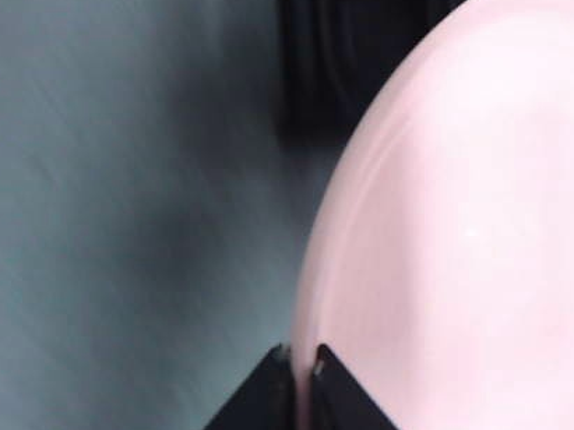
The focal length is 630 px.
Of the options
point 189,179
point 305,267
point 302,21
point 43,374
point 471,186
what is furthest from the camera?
point 189,179

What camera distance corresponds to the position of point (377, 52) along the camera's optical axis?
1.241ft

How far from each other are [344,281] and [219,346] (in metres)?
0.22

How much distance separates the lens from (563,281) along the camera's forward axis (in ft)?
0.56

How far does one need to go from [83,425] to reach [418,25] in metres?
0.29

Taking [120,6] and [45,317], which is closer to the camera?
[45,317]

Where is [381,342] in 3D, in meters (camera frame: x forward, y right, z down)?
(0.131, 0.020, 0.027)

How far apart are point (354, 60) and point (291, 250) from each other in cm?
11.9

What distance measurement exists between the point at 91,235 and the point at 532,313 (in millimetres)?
244

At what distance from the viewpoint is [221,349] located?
0.34 metres

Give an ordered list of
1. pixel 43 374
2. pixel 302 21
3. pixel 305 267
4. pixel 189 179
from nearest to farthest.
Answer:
pixel 305 267
pixel 302 21
pixel 43 374
pixel 189 179

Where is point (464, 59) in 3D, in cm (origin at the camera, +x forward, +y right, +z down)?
(14.6, 4.1, -3.6)

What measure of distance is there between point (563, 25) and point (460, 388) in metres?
0.10

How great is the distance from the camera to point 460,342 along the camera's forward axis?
14.6 cm

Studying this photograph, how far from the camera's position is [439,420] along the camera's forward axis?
0.14 m

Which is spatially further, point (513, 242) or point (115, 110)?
point (115, 110)

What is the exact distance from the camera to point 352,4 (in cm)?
38.1

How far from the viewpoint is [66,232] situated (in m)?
0.34

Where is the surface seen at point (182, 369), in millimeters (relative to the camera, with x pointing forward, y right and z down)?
(330, -54, 80)

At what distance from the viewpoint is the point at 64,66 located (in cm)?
35.6

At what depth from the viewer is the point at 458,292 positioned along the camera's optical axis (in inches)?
5.75

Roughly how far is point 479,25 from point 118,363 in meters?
0.25

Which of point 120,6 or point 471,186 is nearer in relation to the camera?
point 471,186
